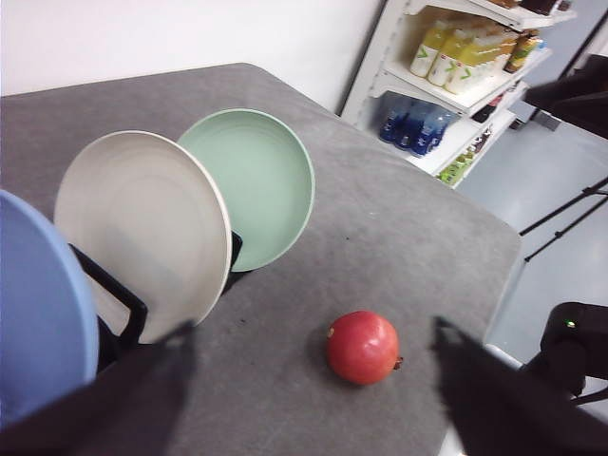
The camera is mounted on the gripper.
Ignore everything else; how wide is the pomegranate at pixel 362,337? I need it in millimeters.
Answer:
I'd estimate 82 millimeters.
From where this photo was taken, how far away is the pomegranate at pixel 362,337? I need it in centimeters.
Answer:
It's about 46.7 centimeters away.
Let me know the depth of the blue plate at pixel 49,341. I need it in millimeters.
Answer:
The camera is 315 millimeters from the blue plate at pixel 49,341.
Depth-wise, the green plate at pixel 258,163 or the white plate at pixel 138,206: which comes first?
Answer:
The white plate, I think.
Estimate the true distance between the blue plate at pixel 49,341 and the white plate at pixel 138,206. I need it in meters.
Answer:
About 0.166 meters, straight-line.
